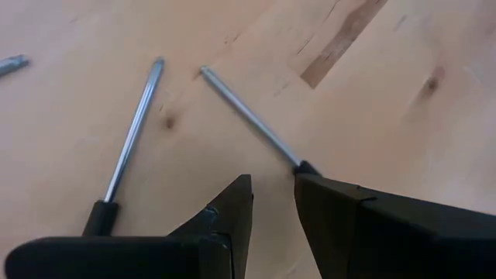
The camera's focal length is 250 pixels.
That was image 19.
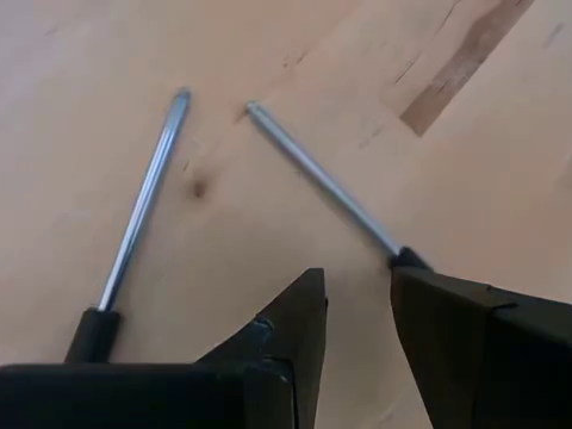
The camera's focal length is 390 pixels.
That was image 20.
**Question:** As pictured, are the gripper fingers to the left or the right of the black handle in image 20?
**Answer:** right

